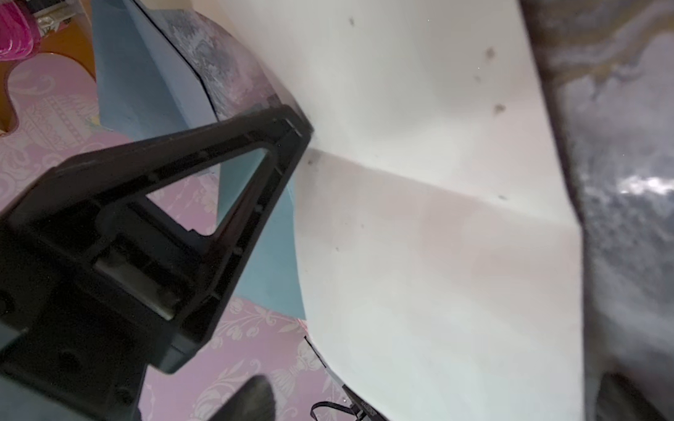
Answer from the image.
Operator: Is the spot at pixel 602,197 more distant from the camera than 4 centimeters? True or false?
Robot: true
Operator: Length of the straight line joining the spot at pixel 178,264 and the spot at pixel 149,217?
Robot: Looks like 1.8 centimeters.
Operator: Under 20 centimeters from the camera, the spot at pixel 149,217? True or false?
Robot: true
Operator: What's the range from the camera to the spot at pixel 50,182?
Robot: 14.2 centimeters.
Operator: camera to the spot at pixel 252,124 distance pls
Robot: 15.0 centimeters or so.
Operator: Looking at this photo, is the spot at pixel 569,330 or the spot at pixel 519,46 farther from where the picture was taken?
Robot: It's the spot at pixel 569,330.
Operator: Find out if the spot at pixel 178,264 is farther than 20 centimeters from the camera
True or false?
Robot: false
